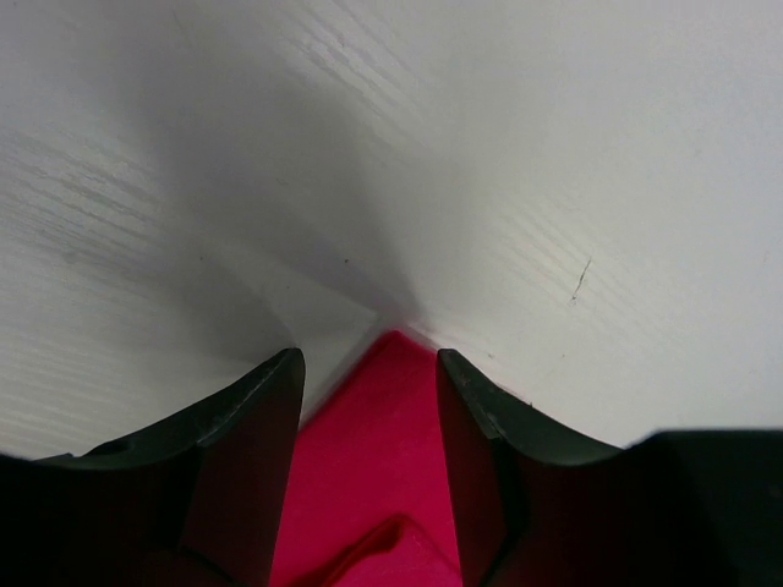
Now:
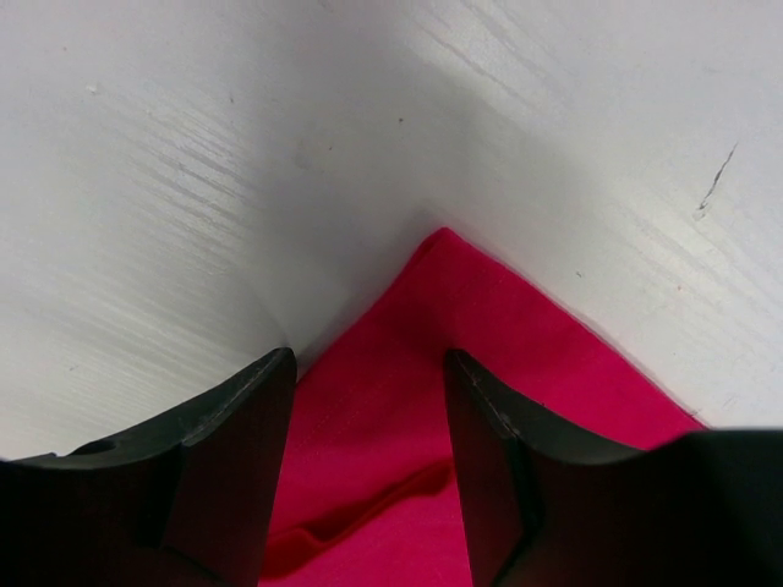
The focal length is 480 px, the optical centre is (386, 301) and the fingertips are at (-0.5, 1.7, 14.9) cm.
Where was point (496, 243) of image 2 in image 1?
[433, 338]
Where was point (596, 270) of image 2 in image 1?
[502, 352]
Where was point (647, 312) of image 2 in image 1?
[543, 376]
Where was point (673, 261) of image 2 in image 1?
[557, 337]
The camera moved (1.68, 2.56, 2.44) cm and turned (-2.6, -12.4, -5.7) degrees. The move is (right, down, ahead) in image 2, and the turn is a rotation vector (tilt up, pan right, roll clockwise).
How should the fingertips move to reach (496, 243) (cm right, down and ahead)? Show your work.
In image 1: (433, 338)
Lens distortion: small
Corrected for the turn = (433, 338) rotated by (2.6, 12.4, 5.7) degrees = (538, 327)
Parallax in y = 327 - 243 = 84 px
Pixels from centre = 327 - 301 = 26 px
Depth = (focal length · move down - pixels from centre · move ahead) / parallax = (480 · 2.56 - 26 · 2.44) / 84 = (1228.8 - 63.44) / 84 = 1165.36 / 84 = 13.9 cm
Right of the camera = (x - centre x) · depth / focal length = (496 - 386) · 13.9 / 480 = 3.2 cm
Down from the camera = (y - centre y) · depth / focal length = (243 - 301) · 13.9 / 480 = -1.7 cm
From the fingertips = (right, down, depth) - fingertips = (3.2, -1.7, 13.9) - (-0.5, 1.7, 14.9) = (3.7, -3.4, -1.0) cm
Between the fingers? no
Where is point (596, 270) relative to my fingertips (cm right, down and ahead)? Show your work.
In image 1: (502, 352)
Lens distortion: small
Corrected for the turn = (502, 352) rotated by (2.6, 12.4, 5.7) degrees = (614, 351)
Parallax in y = 351 - 270 = 81 px
Pixels from centre = 351 - 301 = 50 px
Depth = (focal length · move down - pixels from centre · move ahead) / parallax = (480 · 2.56 - 50 · 2.44) / 81 = (1228.8 - 122) / 81 = 1106.8 / 81 = 13.7 cm
Right of the camera = (x - centre x) · depth / focal length = (596 - 386) · 13.7 / 480 = 6.0 cm
Down from the camera = (y - centre y) · depth / focal length = (270 - 301) · 13.7 / 480 = -0.9 cm
From the fingertips = (right, down, depth) - fingertips = (6.0, -0.9, 13.7) - (-0.5, 1.7, 14.9) = (6.5, -2.6, -1.2) cm
Between the fingers? no
